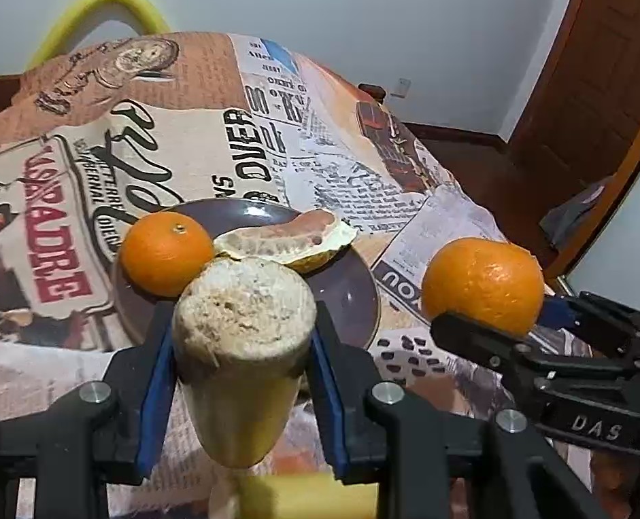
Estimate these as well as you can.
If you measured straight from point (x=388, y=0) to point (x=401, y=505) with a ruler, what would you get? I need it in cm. 175.3 cm.
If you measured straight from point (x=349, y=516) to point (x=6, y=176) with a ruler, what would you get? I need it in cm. 43.4 cm.
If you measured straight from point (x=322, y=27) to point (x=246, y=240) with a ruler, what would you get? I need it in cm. 140.5 cm.
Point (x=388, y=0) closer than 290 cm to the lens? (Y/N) Y.
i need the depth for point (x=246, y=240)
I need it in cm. 32.1 cm.
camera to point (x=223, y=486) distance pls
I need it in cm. 18.6 cm.
